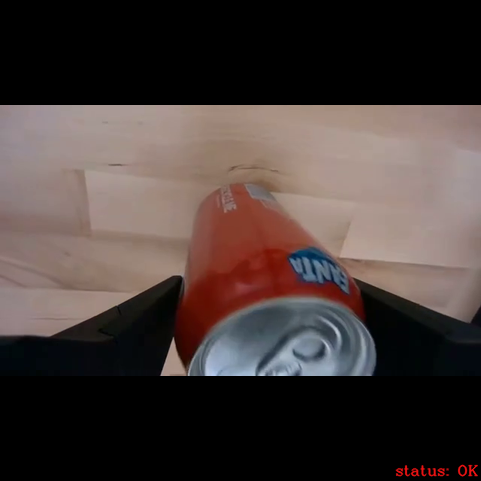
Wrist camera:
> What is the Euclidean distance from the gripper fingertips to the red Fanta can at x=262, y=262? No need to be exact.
0.04 meters
